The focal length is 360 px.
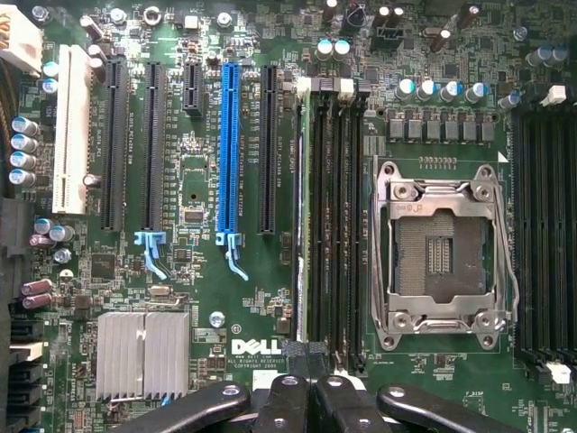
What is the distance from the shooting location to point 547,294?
198mm

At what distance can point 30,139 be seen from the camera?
185mm

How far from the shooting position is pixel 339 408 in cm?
8.4

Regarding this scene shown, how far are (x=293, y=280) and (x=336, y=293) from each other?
0.024 m

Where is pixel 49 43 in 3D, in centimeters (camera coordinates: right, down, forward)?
(-13.1, -9.7, 19.3)

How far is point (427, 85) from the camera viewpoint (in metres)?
0.194

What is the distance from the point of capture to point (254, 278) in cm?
19.3

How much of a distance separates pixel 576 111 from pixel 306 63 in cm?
15.5

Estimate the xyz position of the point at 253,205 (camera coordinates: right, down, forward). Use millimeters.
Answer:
(-19, -8, 195)

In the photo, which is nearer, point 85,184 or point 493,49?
point 85,184

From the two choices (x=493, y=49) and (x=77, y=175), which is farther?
(x=493, y=49)

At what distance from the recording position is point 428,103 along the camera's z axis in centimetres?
20.1

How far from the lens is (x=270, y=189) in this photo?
190 millimetres

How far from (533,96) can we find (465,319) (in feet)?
0.415

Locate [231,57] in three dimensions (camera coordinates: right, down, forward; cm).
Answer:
(-3.2, -9.2, 19.8)

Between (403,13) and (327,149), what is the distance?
92 millimetres

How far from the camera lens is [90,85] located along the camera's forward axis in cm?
19.1

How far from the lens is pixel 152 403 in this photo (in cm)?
18.8

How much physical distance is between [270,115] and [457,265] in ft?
0.434

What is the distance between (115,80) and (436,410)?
20.3 cm
